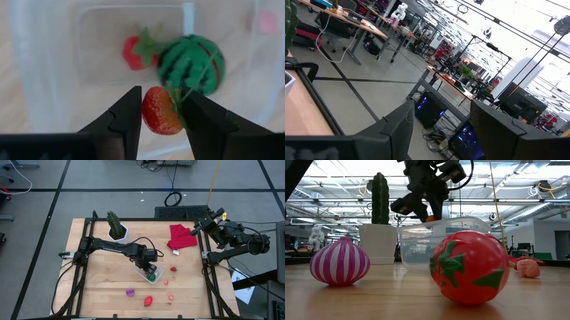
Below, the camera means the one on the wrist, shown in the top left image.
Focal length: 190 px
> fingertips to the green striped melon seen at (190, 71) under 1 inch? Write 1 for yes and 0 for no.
0
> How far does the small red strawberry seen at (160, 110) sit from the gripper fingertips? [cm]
Around 1.7 centimeters.
